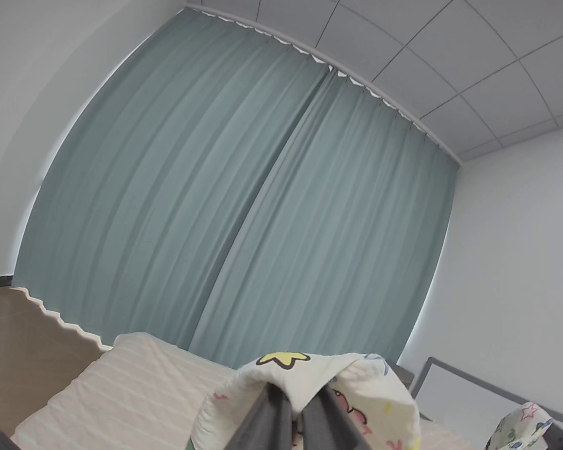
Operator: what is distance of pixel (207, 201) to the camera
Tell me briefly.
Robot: 1.42 meters, roughly.
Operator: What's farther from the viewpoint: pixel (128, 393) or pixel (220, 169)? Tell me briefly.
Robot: Pixel (220, 169), it's more distant.
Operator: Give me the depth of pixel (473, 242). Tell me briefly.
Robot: Close to 1.51 meters.
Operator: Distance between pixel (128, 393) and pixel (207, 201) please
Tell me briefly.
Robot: About 1.15 meters.
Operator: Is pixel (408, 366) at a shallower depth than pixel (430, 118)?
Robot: yes
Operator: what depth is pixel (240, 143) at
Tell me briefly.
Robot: 1.53 meters from the camera.
